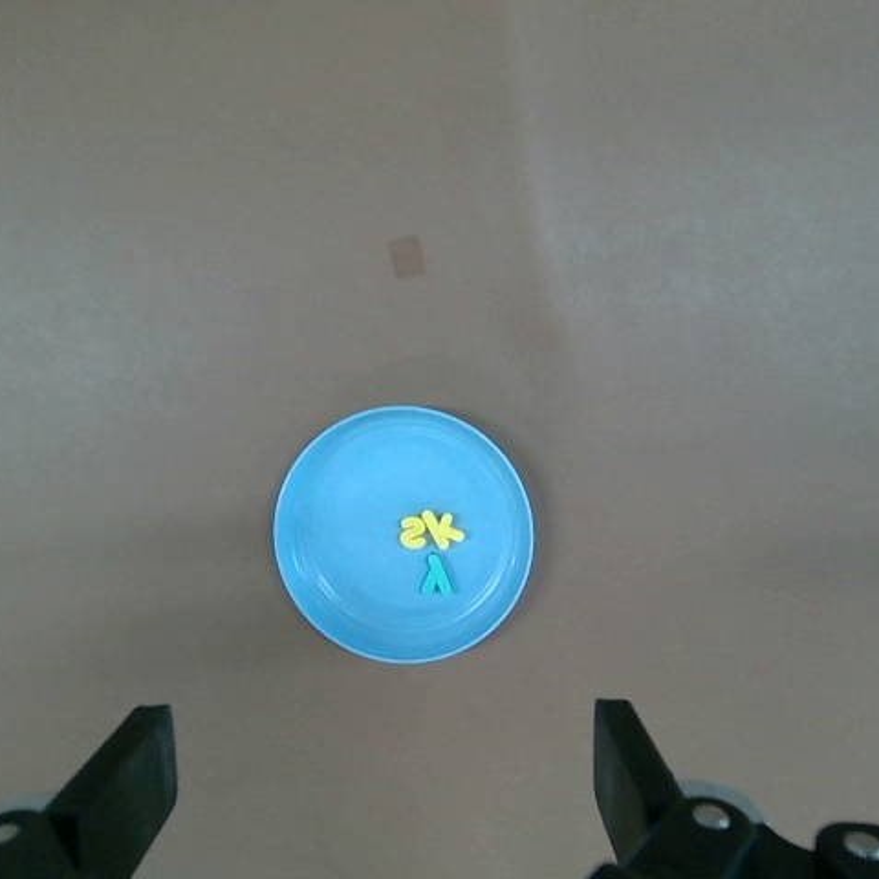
How about the blue plate, does it exceed 10 cm across?
Answer:
Yep.
